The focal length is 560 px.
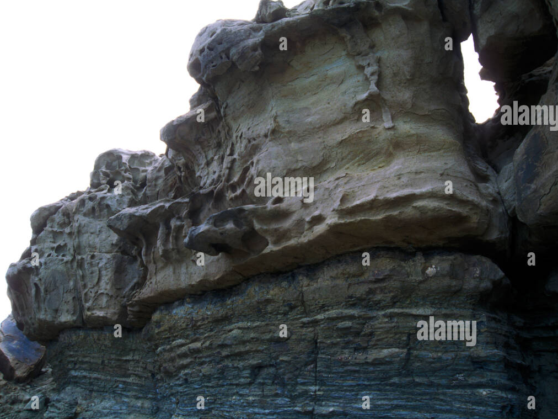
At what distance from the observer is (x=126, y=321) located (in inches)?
393

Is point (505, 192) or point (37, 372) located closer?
point (505, 192)

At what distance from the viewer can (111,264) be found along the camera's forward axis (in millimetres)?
10404

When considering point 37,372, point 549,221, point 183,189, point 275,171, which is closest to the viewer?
point 549,221

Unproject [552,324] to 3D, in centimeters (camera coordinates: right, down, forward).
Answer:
(329, 138, 665)

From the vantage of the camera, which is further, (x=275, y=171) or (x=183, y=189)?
(x=183, y=189)

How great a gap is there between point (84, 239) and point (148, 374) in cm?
312

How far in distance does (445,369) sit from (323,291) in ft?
5.57

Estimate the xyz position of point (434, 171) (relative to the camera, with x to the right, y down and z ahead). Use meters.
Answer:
(1.83, -0.44, 6.53)

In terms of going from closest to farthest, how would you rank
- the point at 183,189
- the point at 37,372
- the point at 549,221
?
1. the point at 549,221
2. the point at 183,189
3. the point at 37,372

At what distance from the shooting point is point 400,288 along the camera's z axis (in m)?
6.38

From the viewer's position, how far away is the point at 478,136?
8.28m

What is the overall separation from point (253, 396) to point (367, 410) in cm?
168

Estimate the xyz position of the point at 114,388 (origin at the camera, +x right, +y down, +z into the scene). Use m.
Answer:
(-2.93, 3.19, 9.89)

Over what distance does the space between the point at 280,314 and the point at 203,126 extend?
371 cm

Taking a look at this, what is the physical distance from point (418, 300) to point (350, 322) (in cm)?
83

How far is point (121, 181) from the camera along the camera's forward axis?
11785mm

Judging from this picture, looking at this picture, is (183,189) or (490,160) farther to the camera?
(183,189)

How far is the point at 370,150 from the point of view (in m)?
7.01

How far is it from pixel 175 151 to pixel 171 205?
140cm

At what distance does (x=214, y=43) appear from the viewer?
8347 mm

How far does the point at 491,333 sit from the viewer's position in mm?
6068

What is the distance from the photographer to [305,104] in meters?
7.74
